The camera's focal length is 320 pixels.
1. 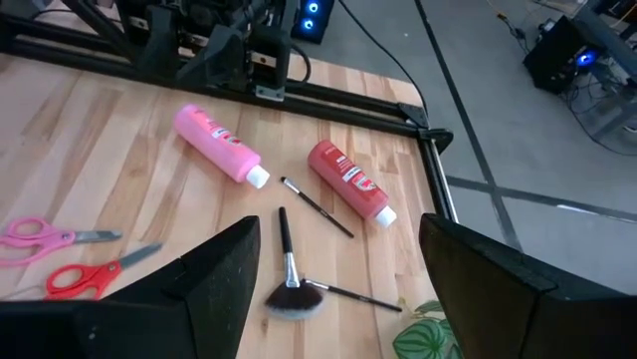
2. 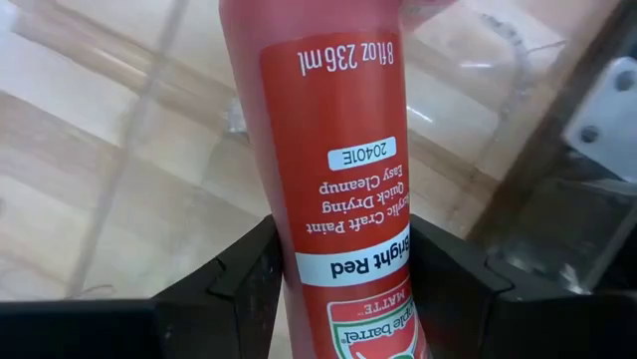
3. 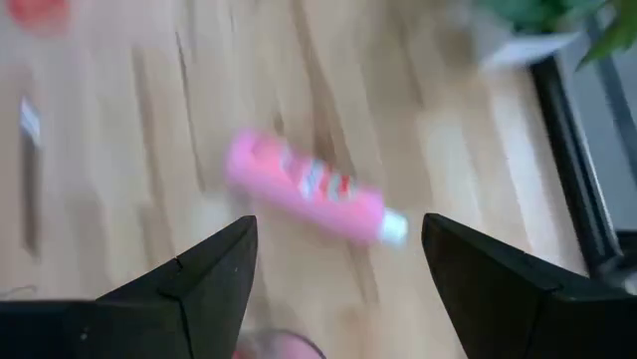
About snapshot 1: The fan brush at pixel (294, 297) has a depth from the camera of 39 centimetres.
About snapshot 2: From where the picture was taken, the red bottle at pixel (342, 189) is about 7 centimetres away.
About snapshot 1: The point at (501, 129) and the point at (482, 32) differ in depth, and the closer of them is the point at (501, 129).
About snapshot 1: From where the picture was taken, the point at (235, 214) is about 45 centimetres away.
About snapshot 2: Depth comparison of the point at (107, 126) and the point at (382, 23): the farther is the point at (107, 126).
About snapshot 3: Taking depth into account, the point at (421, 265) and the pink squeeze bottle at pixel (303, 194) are 14 centimetres apart.
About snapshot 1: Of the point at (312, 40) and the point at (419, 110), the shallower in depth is the point at (419, 110).
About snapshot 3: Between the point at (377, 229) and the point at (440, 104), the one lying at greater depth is the point at (440, 104).
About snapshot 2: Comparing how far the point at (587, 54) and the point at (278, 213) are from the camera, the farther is the point at (587, 54).
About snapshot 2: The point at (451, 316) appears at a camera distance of 8 centimetres.
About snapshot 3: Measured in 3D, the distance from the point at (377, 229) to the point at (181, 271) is 22 centimetres.
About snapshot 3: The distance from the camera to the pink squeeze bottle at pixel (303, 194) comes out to 26 centimetres.
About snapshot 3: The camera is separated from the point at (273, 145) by 27 centimetres.
